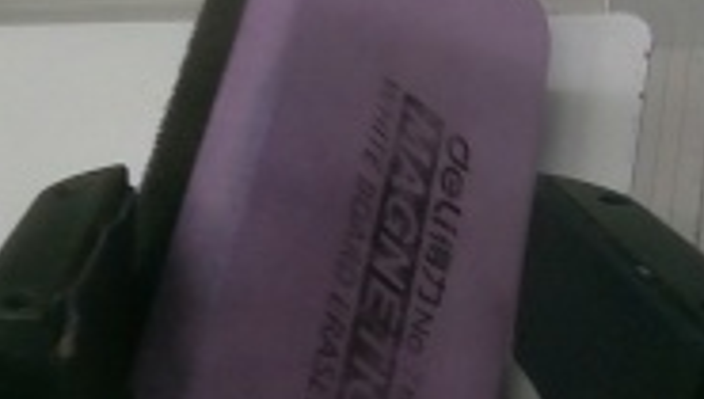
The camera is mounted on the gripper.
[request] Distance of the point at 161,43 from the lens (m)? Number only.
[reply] 0.191
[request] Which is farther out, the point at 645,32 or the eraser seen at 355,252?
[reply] point at 645,32
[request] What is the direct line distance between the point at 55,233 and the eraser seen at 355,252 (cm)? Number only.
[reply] 3.2
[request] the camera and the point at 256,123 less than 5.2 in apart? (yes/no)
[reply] Yes.
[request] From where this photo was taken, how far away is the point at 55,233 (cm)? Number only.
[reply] 7.9
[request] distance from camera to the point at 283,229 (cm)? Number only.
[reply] 8.5
